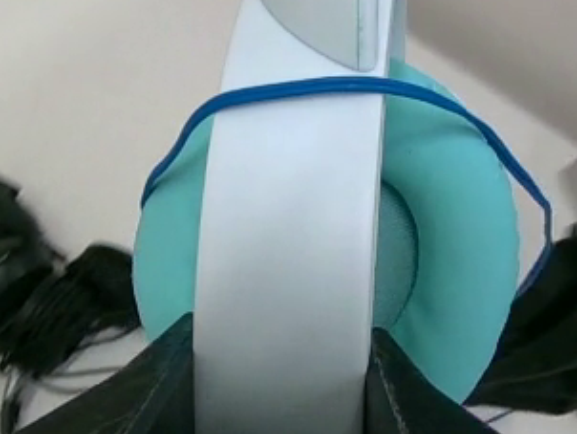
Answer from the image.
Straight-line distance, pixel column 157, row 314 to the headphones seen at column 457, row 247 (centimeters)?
roughly 5.7 cm

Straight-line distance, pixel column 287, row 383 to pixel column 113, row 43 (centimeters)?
roughly 64.9 cm

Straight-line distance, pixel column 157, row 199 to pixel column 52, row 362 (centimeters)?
roughly 39.9 cm

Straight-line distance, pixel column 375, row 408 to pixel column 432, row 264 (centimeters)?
roughly 4.2 cm

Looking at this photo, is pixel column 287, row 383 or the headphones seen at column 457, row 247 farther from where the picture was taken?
the headphones seen at column 457, row 247

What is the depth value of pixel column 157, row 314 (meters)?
roughly 0.138 m

